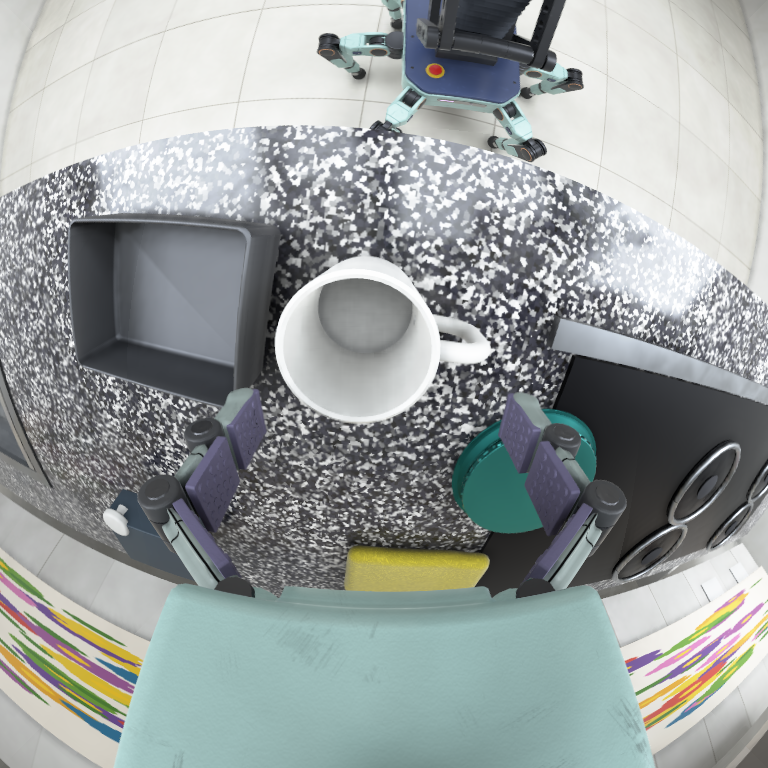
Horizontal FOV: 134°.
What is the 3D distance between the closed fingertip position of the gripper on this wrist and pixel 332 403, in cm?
4.7

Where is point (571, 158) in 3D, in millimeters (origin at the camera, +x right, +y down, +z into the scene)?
(688, -827, 863)

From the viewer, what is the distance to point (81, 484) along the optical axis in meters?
0.344

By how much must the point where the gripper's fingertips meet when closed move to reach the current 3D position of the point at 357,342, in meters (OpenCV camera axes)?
(-0.019, -0.043, 0.102)

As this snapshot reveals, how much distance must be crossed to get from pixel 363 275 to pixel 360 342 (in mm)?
106

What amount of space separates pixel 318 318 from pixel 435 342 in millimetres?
109

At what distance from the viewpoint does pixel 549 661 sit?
1.24 inches

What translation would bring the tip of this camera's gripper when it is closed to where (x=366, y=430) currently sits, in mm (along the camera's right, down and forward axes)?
(-15, 28, 146)

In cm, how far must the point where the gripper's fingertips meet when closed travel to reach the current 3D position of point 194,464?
7.9

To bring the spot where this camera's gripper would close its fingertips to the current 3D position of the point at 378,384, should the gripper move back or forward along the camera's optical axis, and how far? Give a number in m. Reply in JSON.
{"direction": "forward", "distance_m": 0.060}

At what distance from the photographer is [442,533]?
35.6 centimetres

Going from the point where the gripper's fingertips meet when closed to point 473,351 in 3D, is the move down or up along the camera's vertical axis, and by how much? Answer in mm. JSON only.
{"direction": "up", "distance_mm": 29}

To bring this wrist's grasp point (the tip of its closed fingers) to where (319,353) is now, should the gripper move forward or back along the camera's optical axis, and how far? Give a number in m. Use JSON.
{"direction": "forward", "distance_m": 0.069}

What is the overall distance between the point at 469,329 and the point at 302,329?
0.102m

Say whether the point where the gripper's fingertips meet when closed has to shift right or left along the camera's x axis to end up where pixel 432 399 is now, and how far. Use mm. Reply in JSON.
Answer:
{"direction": "right", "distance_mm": 41}

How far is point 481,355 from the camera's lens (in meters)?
0.170

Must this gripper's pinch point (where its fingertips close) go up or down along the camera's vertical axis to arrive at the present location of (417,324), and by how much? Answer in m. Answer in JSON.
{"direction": "up", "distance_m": 0.050}

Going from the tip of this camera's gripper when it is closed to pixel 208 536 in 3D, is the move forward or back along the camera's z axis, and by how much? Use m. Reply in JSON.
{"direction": "back", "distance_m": 0.073}

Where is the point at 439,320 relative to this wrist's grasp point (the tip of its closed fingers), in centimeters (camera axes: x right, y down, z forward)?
(3.7, -5.4, 7.3)

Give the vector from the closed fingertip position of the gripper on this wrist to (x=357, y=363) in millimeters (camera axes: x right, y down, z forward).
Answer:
(-18, -27, 89)
